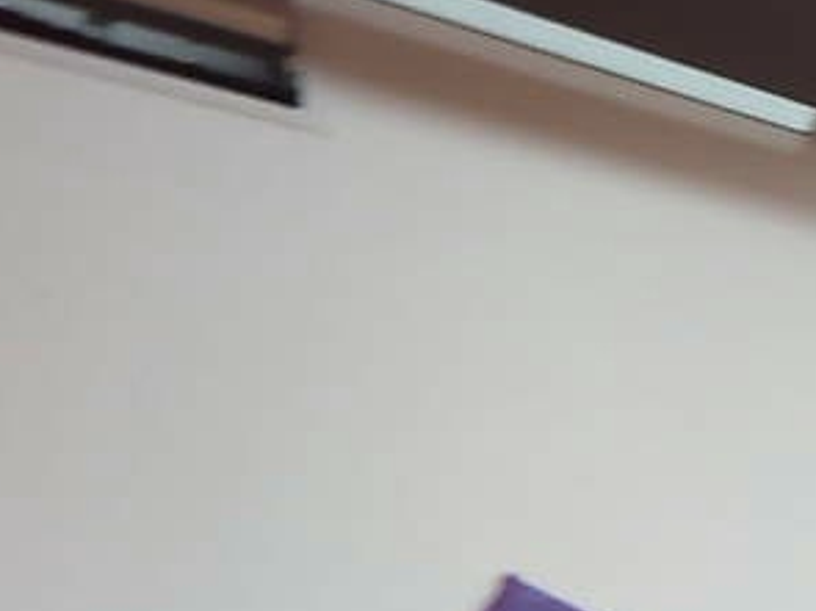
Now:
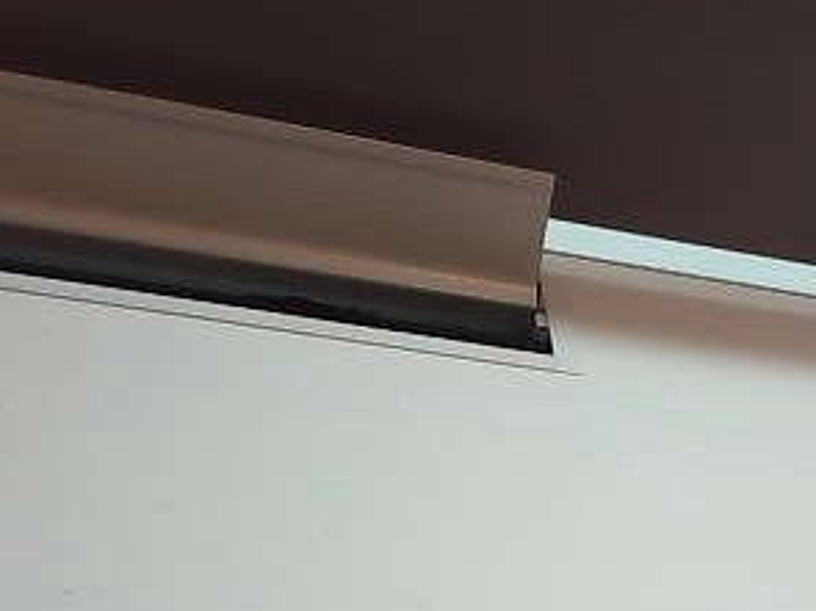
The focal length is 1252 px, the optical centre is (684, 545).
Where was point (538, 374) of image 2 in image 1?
[277, 129]
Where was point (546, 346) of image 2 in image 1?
[289, 96]
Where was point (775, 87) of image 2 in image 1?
out of view
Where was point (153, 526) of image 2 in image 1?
out of view
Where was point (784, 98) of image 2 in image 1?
out of view
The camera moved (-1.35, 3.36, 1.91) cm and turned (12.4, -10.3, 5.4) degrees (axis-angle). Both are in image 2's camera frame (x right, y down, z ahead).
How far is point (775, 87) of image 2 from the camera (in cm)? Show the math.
Match in image 1: out of view, so can't triangulate
Depth ~ 63.3 cm
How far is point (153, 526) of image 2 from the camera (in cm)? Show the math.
Match in image 1: out of view, so can't triangulate
Depth ~ 38.3 cm
